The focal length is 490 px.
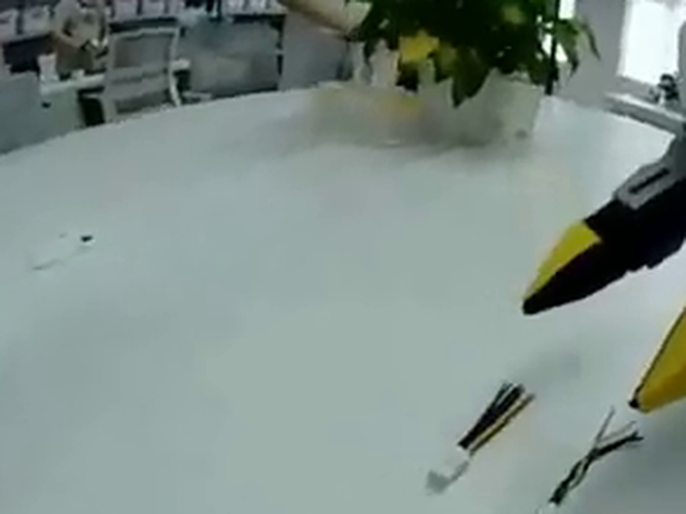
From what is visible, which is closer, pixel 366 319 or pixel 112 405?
pixel 112 405

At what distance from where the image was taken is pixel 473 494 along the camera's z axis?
17.5 cm

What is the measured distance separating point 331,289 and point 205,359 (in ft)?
0.333

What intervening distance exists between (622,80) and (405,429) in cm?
582.9

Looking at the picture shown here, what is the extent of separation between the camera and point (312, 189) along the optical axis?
0.507 meters

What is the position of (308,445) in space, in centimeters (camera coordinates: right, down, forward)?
(-1.6, 8.0, 19.9)

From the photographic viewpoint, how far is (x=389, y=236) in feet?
1.321

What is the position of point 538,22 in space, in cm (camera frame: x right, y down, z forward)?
(27.4, -35.0, 61.2)

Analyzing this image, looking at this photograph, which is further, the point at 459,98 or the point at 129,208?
the point at 459,98

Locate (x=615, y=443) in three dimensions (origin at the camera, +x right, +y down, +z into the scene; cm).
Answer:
(13.2, 8.6, 19.7)

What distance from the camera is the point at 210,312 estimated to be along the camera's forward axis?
0.292 meters

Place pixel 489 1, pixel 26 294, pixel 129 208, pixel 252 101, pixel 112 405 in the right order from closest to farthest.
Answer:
pixel 112 405 < pixel 26 294 < pixel 129 208 < pixel 489 1 < pixel 252 101

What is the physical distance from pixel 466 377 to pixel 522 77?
597 mm

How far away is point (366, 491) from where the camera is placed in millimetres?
177

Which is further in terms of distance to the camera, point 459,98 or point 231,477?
point 459,98

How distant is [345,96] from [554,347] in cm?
58.2

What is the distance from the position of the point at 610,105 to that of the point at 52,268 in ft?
11.819

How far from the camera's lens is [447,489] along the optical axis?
178mm

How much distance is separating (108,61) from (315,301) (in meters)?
3.375

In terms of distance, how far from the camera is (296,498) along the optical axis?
0.173 metres

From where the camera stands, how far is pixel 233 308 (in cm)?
29.7

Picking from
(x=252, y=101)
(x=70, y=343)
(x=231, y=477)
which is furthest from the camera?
(x=252, y=101)

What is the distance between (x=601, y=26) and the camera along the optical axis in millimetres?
4659
